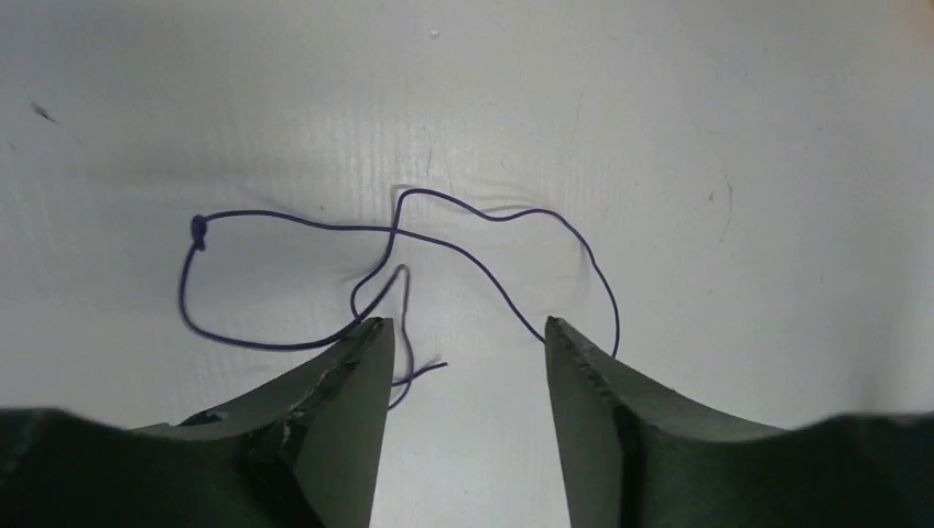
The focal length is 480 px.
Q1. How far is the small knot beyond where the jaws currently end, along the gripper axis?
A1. That'd be 4.0 cm.

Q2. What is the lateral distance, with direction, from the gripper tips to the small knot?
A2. 9.7 cm left, roughly.

